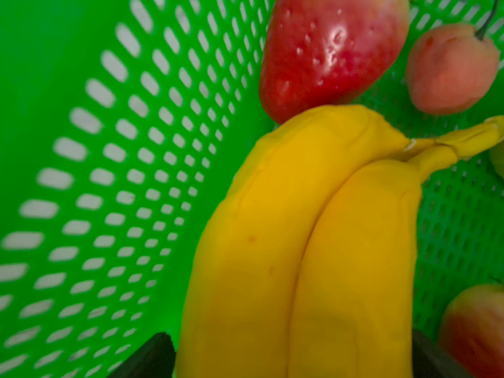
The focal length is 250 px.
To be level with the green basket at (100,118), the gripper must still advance 0.4 inches.
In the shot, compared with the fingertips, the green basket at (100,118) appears higher.
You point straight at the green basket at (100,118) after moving 2.0 inches to the left and 3.0 inches up.
